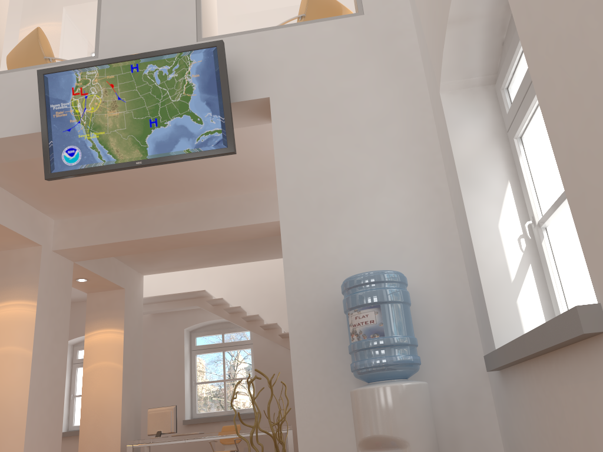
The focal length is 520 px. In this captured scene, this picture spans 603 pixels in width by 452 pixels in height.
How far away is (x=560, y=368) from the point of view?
6.10 ft

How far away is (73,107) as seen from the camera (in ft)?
12.3

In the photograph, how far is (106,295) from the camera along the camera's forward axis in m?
8.24

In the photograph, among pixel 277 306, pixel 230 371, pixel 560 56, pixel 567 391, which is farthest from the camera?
pixel 230 371

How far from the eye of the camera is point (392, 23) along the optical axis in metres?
3.89

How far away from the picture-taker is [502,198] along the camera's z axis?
3.00 meters

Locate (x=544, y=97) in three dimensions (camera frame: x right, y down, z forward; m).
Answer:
(0.79, -0.42, 1.69)

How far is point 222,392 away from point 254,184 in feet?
22.6

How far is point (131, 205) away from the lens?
628 cm

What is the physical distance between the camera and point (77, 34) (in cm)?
427

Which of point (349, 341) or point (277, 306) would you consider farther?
point (277, 306)

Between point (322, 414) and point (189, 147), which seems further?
point (189, 147)

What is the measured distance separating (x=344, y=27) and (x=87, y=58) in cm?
205

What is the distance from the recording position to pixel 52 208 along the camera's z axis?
6.16 metres

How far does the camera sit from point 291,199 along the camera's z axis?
11.5 ft

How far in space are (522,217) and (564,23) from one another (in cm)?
163

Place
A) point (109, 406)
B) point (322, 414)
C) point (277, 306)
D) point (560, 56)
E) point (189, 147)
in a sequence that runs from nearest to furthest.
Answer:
point (560, 56) → point (322, 414) → point (189, 147) → point (109, 406) → point (277, 306)

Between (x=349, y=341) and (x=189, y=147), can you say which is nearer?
(x=349, y=341)

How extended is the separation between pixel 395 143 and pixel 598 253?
2.19 metres

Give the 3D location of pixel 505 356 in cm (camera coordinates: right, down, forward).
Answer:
(90, 58, 231)

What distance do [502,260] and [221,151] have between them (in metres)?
1.95

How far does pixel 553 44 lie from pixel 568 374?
3.57 feet

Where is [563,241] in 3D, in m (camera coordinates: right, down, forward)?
(1.44, 0.08, 2.87)
